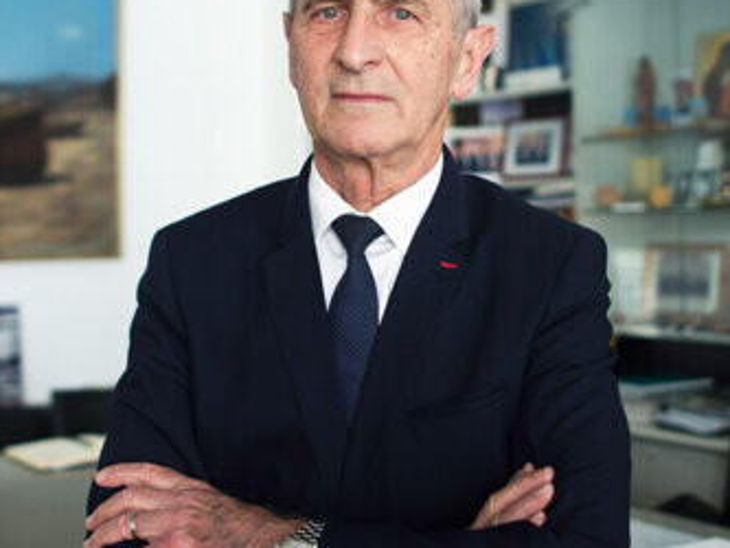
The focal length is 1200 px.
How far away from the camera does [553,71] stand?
4668mm

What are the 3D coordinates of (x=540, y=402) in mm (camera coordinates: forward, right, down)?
(1315, 194, 142)

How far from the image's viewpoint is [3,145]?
18.4 feet

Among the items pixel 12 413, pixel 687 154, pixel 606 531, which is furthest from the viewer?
pixel 12 413

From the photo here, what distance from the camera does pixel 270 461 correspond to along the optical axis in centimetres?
134

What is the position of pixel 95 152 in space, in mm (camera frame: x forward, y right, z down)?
(5828, -1297, -587)

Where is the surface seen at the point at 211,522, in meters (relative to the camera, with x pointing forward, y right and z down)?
(1.30, -0.16, 0.27)

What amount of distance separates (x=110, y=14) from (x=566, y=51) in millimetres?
2373

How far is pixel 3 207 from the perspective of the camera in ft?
18.5

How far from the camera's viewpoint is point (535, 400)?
4.32 feet

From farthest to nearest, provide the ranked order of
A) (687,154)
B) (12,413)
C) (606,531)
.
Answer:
(12,413) → (687,154) → (606,531)

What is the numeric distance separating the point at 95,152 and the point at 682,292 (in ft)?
9.85

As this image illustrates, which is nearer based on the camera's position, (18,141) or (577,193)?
(577,193)

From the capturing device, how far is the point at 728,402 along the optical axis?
13.4 feet

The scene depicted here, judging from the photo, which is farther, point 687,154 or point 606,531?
point 687,154

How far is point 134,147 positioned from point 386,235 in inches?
187

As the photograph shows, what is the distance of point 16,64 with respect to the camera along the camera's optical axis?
563 cm

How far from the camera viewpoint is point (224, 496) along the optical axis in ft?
4.41

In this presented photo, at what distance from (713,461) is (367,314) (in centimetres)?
269

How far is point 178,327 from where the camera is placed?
1419mm

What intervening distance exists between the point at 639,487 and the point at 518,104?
1802mm

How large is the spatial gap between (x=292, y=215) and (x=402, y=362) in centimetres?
24

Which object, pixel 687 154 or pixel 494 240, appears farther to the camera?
pixel 687 154
